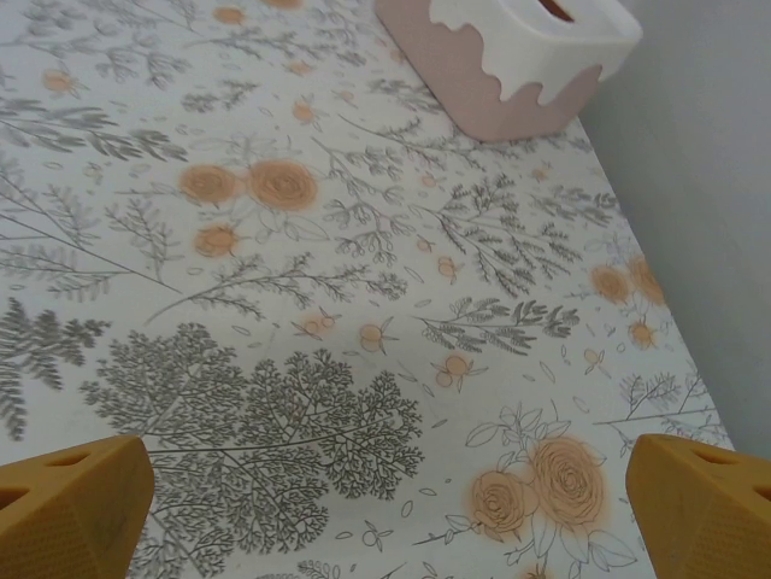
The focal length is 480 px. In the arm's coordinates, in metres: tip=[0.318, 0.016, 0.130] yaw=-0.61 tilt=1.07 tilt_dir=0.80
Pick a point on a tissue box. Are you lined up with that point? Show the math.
Tissue box: pixel (506, 60)
Going straight down, the gripper lands at: (308, 532)
Error right in the picture ≈ 0.091 m
Error up in the picture ≈ 0.258 m
Picture right, in the arm's axes = (cos(yaw), sin(yaw)) = (cos(-0.61), sin(-0.61)) = (0.820, -0.573)
Picture up, in the arm's axes = (-sin(yaw), cos(yaw)) = (0.573, 0.820)
Move = error right · picture right + error up · picture up = 0.091 · (0.820, -0.573) + 0.258 · (0.573, 0.820) = (0.222, 0.159) m
New position = tip + move = (0.318, 0.016) + (0.222, 0.159) = (0.540, 0.175) m
Distance to move = √(0.222² + 0.159²) = 0.273 m
Lined up (within 0.02 m)? 0.273 ≥ 0.02, so no
